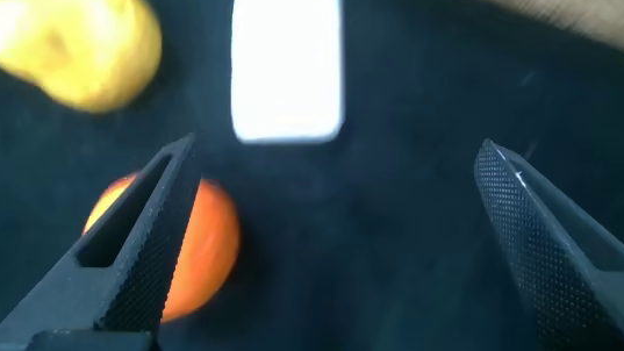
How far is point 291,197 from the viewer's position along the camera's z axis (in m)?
0.221

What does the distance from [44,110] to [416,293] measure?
0.857 ft

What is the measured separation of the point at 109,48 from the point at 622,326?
0.222 m

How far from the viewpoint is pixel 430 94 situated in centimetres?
20.9

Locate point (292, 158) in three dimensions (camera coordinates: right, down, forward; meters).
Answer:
(-0.012, -0.010, 0.221)

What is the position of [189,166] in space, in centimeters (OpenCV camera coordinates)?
(-3.7, -0.3, 11.4)

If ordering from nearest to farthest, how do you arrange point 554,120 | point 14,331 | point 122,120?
point 14,331, point 554,120, point 122,120

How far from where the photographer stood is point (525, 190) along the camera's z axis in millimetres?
103

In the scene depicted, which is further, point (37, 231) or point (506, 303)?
point (37, 231)

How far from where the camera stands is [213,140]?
0.228m

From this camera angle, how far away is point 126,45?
195 mm

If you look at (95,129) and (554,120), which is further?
(95,129)

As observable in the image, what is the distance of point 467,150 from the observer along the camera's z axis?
206 mm

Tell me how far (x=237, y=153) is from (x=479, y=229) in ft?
0.470

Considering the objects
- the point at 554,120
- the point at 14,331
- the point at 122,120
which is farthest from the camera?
the point at 122,120

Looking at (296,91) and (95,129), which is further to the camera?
(95,129)

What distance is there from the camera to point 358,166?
215 mm

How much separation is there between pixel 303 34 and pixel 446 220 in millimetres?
127

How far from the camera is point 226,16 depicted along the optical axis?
0.742 feet

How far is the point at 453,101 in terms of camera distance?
0.207 metres

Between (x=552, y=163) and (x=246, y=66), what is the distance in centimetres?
17.1

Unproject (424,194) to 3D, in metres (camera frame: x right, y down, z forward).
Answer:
(0.062, 0.011, 0.210)

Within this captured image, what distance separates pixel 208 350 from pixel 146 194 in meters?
0.164
